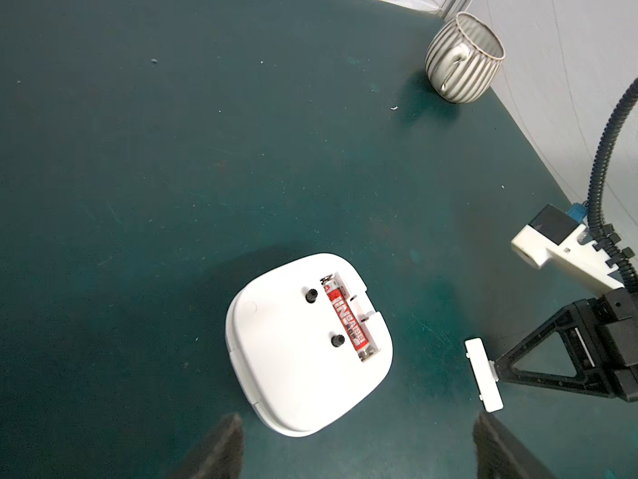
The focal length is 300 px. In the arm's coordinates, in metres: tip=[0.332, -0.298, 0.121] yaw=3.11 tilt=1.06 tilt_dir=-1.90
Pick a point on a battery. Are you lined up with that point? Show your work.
Battery: at (333, 287)
Where the gripper would land if lowered vertically: (275, 440)
Gap right in the picture ≈ 0.017 m
Gap up in the picture ≈ 0.080 m
Picture right, in the arm's axes = (cos(yaw), sin(yaw)) = (cos(3.11), sin(3.11)) = (-1.000, 0.032)
Picture up, in the arm's axes = (-sin(yaw), cos(yaw)) = (-0.032, -1.000)
Move = gap right × picture right + gap up × picture up = 0.017 × (-1.000, 0.032) + 0.080 × (-0.032, -1.000) = (-0.020, -0.079) m
Target = tip + move = (0.332, -0.298) + (-0.020, -0.079) = (0.312, -0.377) m
Length of the move = √((-0.020)² + (-0.079)²) = 0.081 m
Lined up (within 0.02 m)? 0.081 ≥ 0.02, so no
